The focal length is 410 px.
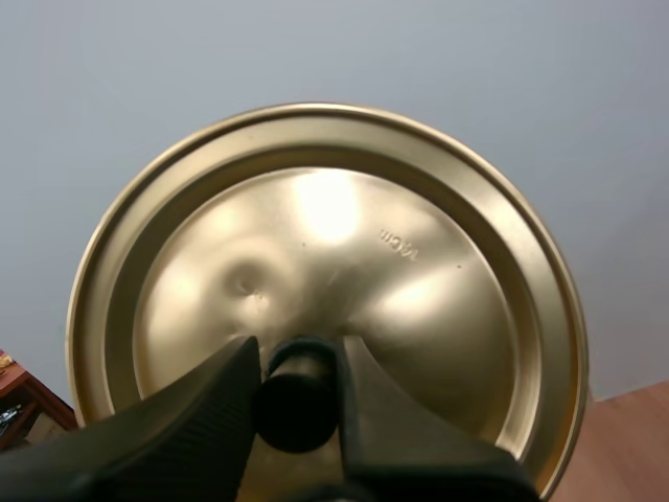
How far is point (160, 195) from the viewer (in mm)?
150

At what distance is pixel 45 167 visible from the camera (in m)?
0.391

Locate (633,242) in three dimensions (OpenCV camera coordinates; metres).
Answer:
(0.335, -0.009, 0.462)

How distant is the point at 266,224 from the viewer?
0.501 feet

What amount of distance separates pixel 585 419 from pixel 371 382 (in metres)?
0.622

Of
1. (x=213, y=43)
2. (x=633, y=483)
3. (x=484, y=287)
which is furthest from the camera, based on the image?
(x=633, y=483)

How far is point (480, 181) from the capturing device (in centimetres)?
14.4

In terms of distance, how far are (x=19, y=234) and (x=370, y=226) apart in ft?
1.430

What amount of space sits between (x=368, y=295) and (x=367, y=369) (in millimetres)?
53

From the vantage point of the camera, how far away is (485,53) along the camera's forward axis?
1.186 feet

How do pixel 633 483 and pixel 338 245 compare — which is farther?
pixel 633 483

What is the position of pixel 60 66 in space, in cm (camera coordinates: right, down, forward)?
(-24.6, -16.0, 35.1)

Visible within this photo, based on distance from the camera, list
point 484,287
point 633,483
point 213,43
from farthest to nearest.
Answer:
point 633,483, point 213,43, point 484,287

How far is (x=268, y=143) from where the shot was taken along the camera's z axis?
5.82 inches

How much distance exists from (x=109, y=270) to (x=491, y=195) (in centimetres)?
14.4

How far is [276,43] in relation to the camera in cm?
35.2

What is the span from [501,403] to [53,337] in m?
0.521

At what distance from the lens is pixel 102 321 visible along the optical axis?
6.06 inches

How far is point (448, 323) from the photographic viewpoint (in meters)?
0.148

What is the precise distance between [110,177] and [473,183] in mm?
378

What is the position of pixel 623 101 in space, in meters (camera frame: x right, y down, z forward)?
(0.271, -0.143, 0.387)

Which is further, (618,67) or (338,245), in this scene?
(618,67)

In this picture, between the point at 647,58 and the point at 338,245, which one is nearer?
the point at 338,245
